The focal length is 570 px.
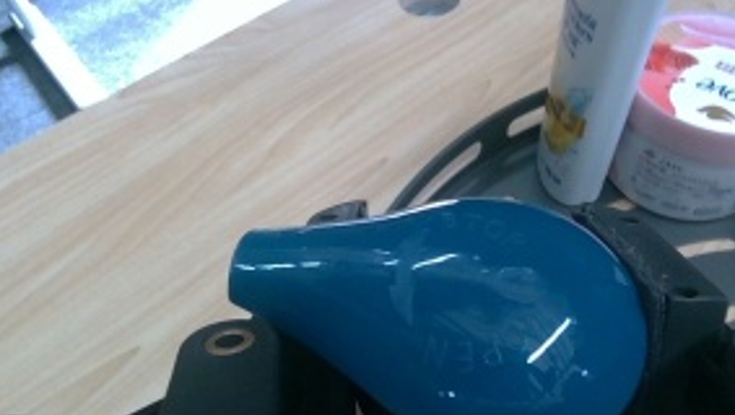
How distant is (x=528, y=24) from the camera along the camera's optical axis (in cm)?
42.6

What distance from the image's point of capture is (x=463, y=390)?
6.8 centimetres

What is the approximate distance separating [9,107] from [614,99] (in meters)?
1.536

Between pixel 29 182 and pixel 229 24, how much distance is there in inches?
48.87

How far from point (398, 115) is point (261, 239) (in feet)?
1.012

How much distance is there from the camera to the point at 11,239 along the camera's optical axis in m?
0.354

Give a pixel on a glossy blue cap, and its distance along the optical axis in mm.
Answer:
(455, 309), 72 mm

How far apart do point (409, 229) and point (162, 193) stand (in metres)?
0.313

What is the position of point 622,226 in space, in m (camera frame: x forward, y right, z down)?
(0.092, 0.043, 0.003)

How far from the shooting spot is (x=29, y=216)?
36.4 cm

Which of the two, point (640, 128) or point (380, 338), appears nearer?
point (380, 338)

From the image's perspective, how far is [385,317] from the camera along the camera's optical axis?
73 mm

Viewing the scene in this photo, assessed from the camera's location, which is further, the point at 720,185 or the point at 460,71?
the point at 460,71

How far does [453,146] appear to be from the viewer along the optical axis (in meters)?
0.305

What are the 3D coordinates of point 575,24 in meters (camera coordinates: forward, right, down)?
(0.240, 0.090, -0.079)

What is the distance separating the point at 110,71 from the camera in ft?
4.786

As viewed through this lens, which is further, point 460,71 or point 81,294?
point 460,71

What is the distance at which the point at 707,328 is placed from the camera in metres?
0.072
